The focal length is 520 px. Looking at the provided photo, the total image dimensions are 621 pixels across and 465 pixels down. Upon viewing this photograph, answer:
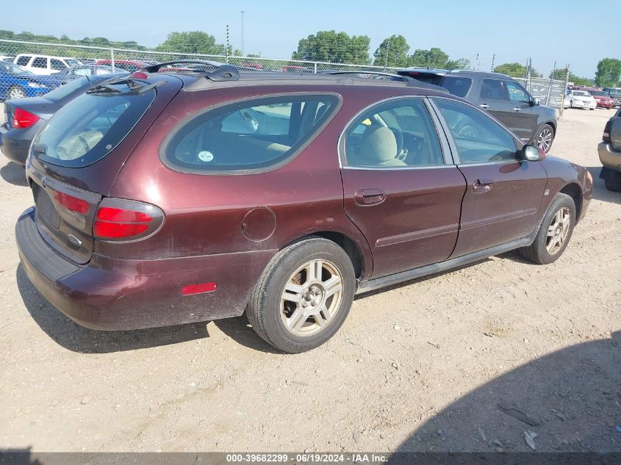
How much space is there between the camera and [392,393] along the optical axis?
9.89 feet

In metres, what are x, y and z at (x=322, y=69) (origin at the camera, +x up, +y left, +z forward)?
(5.43, -0.39, 17.20)

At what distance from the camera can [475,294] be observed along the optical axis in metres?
4.36

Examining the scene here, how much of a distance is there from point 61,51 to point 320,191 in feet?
52.4

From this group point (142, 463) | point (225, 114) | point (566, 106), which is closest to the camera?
point (142, 463)

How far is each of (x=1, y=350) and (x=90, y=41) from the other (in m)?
23.3

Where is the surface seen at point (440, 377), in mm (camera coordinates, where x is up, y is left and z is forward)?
(-897, -806, 3199)

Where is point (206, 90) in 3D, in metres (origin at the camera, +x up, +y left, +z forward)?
(0.81, 0.59, 2.94)

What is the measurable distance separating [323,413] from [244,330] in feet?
3.22

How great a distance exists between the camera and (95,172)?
2.67 meters

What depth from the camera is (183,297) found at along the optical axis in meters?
2.79

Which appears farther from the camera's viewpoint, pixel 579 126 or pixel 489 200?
pixel 579 126

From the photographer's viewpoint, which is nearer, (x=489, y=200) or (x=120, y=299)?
(x=120, y=299)

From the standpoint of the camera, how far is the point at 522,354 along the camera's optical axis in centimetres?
349

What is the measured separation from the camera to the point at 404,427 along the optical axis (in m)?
2.73

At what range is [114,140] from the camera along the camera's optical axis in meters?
2.73

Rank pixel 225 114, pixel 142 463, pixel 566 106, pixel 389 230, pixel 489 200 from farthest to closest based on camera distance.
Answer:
pixel 566 106 → pixel 489 200 → pixel 389 230 → pixel 225 114 → pixel 142 463

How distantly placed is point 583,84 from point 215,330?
88.7 metres

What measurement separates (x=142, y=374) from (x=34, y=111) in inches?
187

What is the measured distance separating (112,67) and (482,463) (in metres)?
13.5

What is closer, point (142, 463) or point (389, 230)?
point (142, 463)

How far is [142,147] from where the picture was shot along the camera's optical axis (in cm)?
266

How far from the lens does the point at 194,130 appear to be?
281 cm
